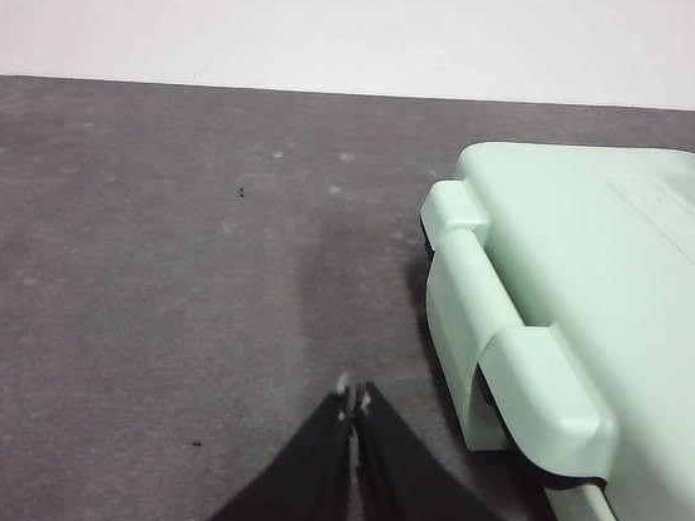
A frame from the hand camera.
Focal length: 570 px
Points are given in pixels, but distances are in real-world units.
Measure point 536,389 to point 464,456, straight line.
A string stretched from point 536,389 to point 464,456 would measure 0.084m.
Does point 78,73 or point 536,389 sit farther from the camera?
When point 78,73 and point 536,389 are compared by camera distance, the farther is point 78,73.
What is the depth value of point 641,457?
In this image, the depth of point 641,457 is roughly 0.161m.
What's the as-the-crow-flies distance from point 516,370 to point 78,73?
The 3D distance between point 516,370 and point 78,73 comes to 0.636m.
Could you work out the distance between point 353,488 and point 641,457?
The actual distance between point 353,488 and point 641,457 is close to 0.118m.
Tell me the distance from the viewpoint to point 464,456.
Point 464,456 sits 0.254m from the camera.
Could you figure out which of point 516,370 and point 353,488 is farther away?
Seen from the camera, of point 516,370 and point 353,488 the further one is point 353,488.
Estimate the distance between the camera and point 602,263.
Relative to the camera, point 602,263 sits at a depth of 0.233m.
